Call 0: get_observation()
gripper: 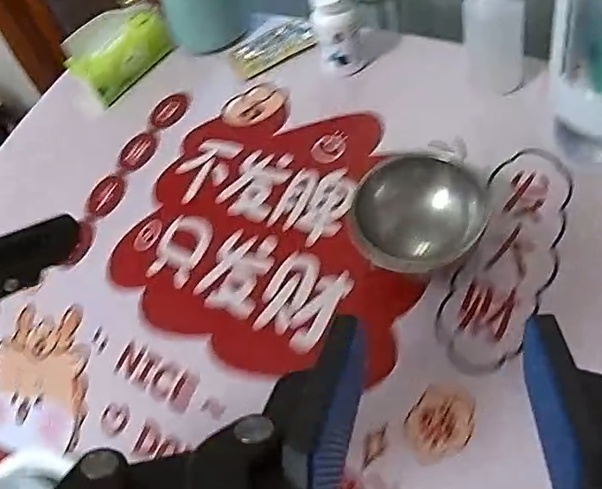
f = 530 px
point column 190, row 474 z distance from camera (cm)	8
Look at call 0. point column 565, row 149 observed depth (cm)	43
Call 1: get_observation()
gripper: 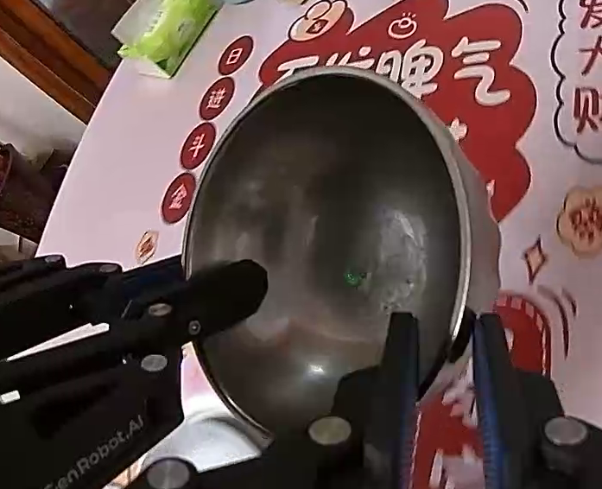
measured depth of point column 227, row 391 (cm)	17
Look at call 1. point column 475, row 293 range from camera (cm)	12
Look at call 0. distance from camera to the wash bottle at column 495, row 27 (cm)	45
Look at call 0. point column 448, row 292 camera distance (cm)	42
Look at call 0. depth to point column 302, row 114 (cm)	58
